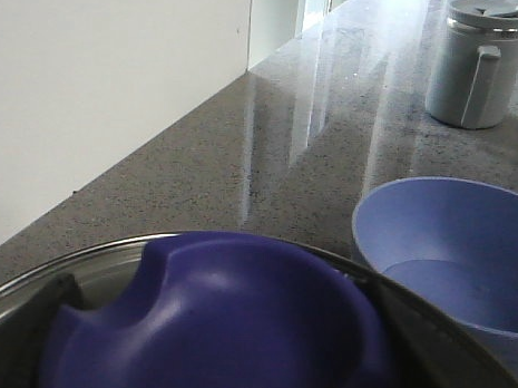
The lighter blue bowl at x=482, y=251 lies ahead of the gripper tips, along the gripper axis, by 25.1 cm.
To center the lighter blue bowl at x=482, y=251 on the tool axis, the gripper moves 19.5 cm right and 13.0 cm down.
